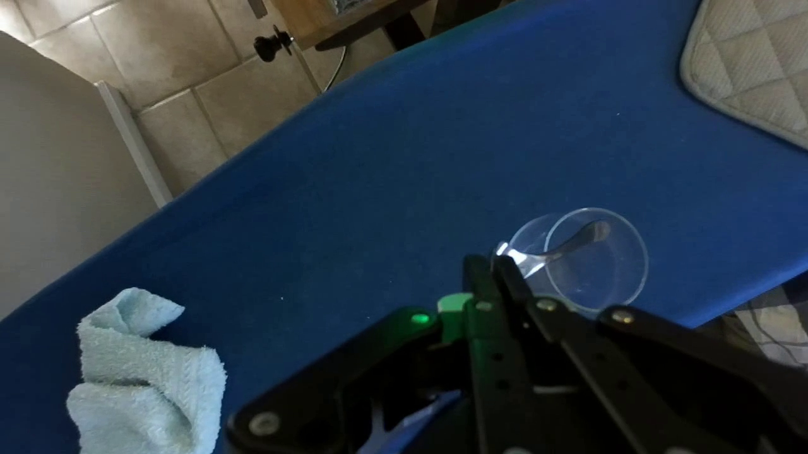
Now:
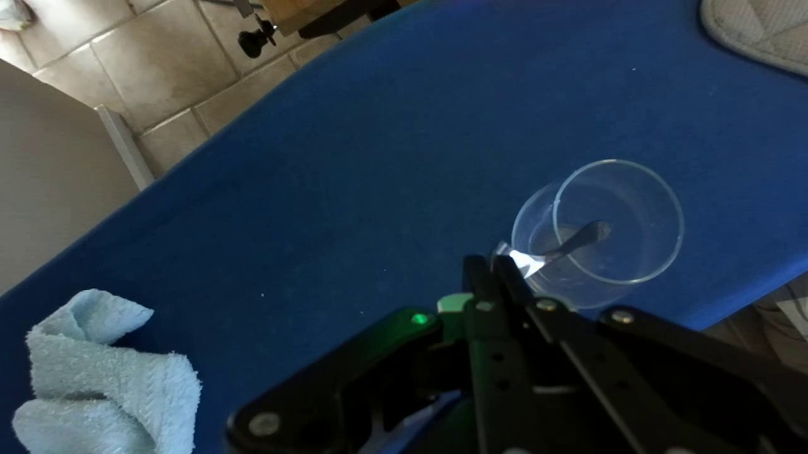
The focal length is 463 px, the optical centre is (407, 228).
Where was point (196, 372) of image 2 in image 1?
[222, 363]
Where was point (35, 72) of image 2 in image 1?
[33, 42]
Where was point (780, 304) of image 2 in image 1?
[738, 312]
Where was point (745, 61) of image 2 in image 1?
[714, 113]
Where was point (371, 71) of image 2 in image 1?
[386, 102]
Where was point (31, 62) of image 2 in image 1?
[30, 32]
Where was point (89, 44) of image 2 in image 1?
[90, 17]
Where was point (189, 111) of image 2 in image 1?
[189, 91]
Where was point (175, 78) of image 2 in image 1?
[176, 57]
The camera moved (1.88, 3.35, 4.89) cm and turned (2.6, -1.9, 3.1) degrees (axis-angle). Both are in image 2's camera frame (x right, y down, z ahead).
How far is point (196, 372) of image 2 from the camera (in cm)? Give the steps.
Same point in image 1: (222, 363)
Lens distortion: small
Without the rotation = (222, 363) rotated by (-2.6, 1.9, -3.1) degrees = (245, 394)
Disparity in x = 245 − 196 = 49 px
Pixels from centre = 245 − 407 = -162 px
Depth = (focal length × move right − pixels from centre × move ahead) / disparity = (463 × 1.88 − (-162) × 4.89) / 49 = (870.44 − (-792.18)) / 49 = 1662.62 / 49 = 33.9 cm
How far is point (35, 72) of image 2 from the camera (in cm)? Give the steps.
Same point in image 1: (33, 42)
Lens distortion: small
Without the rotation = (33, 42) rotated by (-2.6, 1.9, -3.1) degrees = (55, 89)
Disparity in x = 55 − 35 = 20 px
Pixels from centre = 55 − 407 = -352 px
Depth = (focal length × move right − pixels from centre × move ahead) / disparity = (463 × 1.88 − (-352) × 4.89) / 20 = (870.44 − (-1721.28)) / 20 = 2591.72 / 20 = 129.6 cm
